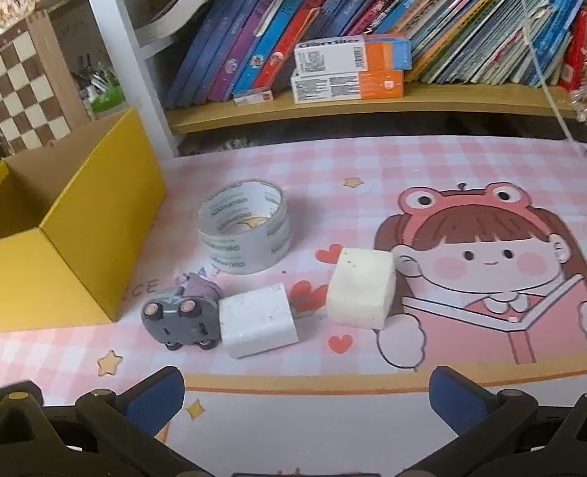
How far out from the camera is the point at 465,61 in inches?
18.19

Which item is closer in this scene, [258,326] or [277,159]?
[258,326]

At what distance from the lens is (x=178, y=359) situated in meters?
0.272

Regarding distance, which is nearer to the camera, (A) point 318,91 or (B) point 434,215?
(B) point 434,215

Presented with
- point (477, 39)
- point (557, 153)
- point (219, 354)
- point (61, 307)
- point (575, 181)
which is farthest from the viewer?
point (477, 39)

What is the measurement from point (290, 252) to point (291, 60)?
31.8 cm

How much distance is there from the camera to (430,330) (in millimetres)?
253

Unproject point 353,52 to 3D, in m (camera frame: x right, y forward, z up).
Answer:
(0.074, 0.437, 0.236)

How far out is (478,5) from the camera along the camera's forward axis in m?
0.391

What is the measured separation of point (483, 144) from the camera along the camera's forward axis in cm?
42.7

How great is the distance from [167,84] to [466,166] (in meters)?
0.461

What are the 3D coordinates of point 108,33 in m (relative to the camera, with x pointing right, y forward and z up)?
(-0.244, 0.411, 0.279)

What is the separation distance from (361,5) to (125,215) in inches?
15.63

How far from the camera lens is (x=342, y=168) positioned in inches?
16.89

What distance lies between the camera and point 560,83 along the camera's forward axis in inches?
18.04

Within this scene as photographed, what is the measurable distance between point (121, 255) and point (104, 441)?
0.311m

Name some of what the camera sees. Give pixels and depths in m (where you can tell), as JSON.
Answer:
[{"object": "cream foam cube", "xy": [361, 287], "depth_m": 0.258}, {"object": "grey toy car", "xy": [181, 323], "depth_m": 0.259}, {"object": "clear tape roll", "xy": [244, 226]}, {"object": "white plug block", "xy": [258, 320], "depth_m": 0.254}]

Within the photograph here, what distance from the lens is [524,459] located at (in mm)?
50
